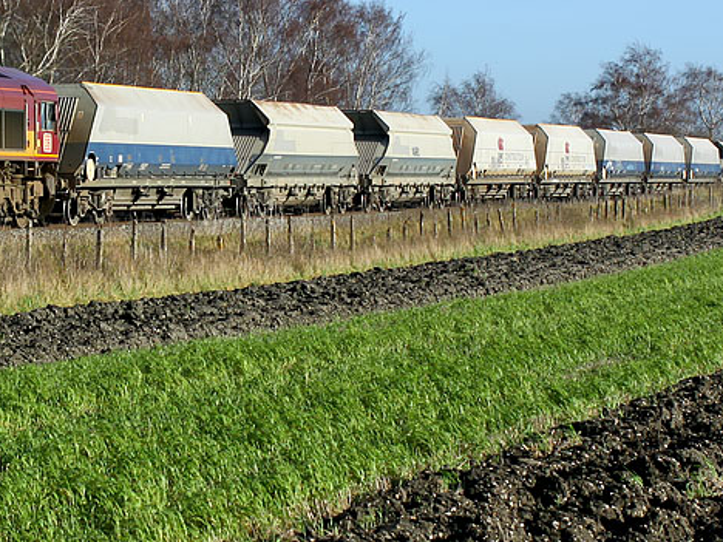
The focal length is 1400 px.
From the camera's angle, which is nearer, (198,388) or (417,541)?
(417,541)

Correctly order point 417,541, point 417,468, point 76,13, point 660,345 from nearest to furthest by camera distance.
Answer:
point 417,541
point 417,468
point 660,345
point 76,13

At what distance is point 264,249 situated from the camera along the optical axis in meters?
28.5

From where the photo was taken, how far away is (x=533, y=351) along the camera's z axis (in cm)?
1574

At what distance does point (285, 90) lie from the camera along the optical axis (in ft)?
257

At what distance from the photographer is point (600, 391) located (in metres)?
13.4

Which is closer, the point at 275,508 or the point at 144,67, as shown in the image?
the point at 275,508

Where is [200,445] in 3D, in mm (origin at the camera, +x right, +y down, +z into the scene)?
(-1166, 1255, 10055)

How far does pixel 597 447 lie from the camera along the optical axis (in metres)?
11.0

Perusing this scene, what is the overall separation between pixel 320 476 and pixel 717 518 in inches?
99.3

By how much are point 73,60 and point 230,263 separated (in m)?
38.5

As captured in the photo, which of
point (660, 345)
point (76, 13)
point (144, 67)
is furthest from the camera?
point (144, 67)

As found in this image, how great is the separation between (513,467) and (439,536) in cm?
207

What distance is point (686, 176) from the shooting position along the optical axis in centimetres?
8031

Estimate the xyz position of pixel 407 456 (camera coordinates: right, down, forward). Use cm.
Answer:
(32, 134, 1031)

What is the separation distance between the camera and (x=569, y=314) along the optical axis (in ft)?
64.0

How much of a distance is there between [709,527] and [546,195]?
55345 millimetres

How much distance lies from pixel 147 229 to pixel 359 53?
50.5 meters

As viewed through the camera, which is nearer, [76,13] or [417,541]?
[417,541]

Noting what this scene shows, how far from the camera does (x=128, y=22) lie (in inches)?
2429

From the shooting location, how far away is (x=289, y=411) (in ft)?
37.8

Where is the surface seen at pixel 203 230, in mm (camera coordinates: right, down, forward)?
(-3525, -894, 30886)

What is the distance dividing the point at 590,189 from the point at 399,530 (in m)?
61.2
